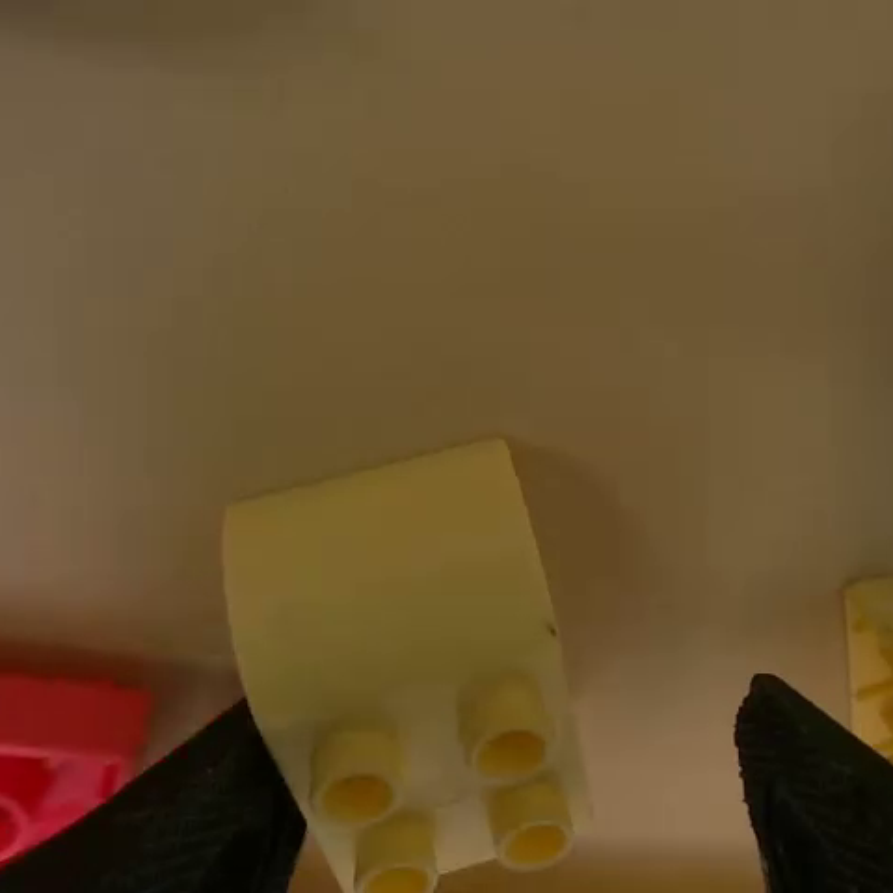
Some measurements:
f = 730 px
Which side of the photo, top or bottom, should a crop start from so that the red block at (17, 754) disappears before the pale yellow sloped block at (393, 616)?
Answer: bottom
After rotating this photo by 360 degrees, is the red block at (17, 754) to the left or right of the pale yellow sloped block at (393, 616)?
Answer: left
